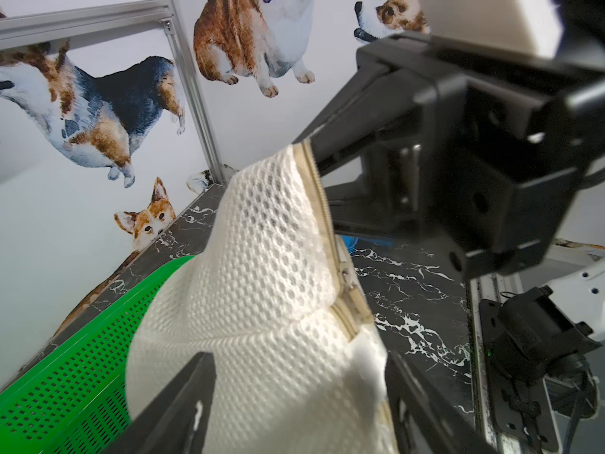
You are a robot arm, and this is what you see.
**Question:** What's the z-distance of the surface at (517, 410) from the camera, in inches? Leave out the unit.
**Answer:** 14.1

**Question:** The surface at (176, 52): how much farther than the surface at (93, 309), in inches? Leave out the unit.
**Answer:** 3.6

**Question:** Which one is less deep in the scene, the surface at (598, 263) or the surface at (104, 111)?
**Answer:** surface at (598, 263)

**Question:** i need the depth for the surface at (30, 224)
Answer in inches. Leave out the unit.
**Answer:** 17.0

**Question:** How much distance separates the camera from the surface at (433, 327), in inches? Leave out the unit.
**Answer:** 18.0

